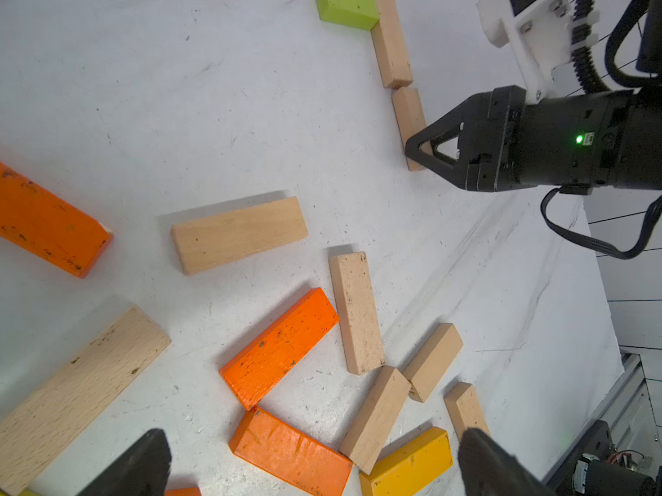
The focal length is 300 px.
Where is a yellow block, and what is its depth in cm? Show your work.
Location: (410, 468)
Edge pixels: (393, 453), (419, 490)
Apparent size = sqrt((419 - 393)^2 + (490 - 453)^2) = 45 px
Real size: about 3.5 cm
Distance from the camera = focal length * real size / apparent size = 300 * 3.5 / 45 = 23.3 cm
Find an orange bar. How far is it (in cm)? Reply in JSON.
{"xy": [266, 442], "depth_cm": 19.4}
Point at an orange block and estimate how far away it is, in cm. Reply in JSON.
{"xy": [29, 225], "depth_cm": 15.0}
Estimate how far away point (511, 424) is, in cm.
34.1
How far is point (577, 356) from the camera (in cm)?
43.2
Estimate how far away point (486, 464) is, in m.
0.078
